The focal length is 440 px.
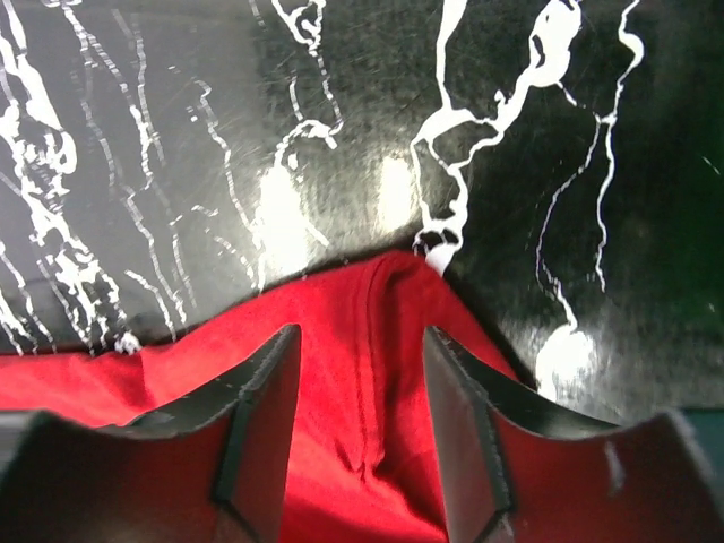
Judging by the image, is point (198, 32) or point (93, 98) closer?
point (198, 32)

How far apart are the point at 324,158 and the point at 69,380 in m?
0.228

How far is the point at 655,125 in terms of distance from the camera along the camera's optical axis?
11.0 cm

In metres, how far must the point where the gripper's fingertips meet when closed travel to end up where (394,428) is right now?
0.049

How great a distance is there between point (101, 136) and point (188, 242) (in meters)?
0.061

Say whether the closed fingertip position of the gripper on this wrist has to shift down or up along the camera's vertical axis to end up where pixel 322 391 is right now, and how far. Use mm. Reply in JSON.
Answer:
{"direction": "down", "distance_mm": 26}

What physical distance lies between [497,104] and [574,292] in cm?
6.1

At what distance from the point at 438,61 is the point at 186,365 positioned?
17.1cm

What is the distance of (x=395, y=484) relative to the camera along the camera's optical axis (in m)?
0.180

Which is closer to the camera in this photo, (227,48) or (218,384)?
(218,384)

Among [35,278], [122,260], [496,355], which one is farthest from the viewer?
[35,278]

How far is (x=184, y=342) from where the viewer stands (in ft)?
0.692

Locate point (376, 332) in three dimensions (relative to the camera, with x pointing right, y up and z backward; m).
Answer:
(0.003, -0.019, -0.156)

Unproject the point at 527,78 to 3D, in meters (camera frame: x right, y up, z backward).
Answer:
(0.043, 0.053, -0.117)

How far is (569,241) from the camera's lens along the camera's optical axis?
5.11 inches

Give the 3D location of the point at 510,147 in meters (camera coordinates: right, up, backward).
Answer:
(0.041, 0.037, -0.126)

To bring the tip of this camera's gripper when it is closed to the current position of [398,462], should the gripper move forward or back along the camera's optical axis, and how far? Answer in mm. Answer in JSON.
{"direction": "forward", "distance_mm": 31}

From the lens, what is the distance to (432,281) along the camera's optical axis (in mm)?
151

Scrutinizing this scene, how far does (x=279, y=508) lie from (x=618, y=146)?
0.129m

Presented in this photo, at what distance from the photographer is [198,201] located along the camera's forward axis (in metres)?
0.187

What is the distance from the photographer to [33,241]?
256 mm

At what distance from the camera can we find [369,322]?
0.155m

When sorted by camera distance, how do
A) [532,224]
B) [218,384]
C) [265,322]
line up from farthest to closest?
[265,322] > [532,224] > [218,384]

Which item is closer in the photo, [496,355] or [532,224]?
[532,224]

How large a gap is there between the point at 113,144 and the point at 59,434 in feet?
0.634

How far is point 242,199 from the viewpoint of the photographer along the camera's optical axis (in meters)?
0.176

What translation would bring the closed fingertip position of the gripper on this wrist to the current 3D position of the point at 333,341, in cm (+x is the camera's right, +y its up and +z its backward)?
(-1.1, -0.5, -1.5)
